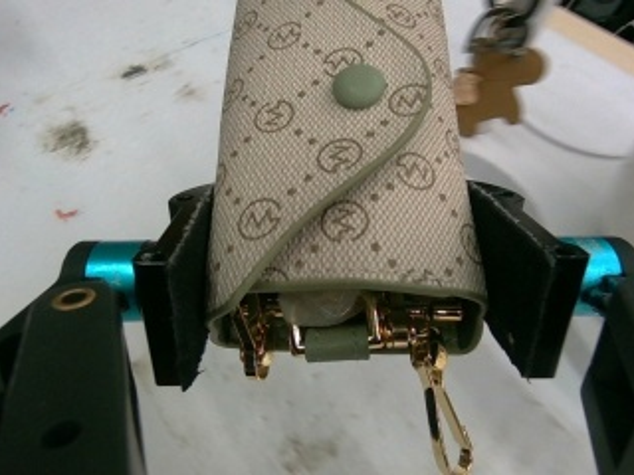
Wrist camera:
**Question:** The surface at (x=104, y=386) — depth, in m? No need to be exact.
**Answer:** 0.05 m

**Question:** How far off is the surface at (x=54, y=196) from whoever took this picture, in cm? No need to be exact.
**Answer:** 22 cm

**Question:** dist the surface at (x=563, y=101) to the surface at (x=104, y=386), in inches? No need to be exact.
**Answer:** 12 in

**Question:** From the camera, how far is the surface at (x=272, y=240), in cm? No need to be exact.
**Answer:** 9 cm

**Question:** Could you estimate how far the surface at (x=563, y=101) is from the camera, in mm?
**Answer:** 285 mm

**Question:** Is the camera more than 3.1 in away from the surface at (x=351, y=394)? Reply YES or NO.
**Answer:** YES

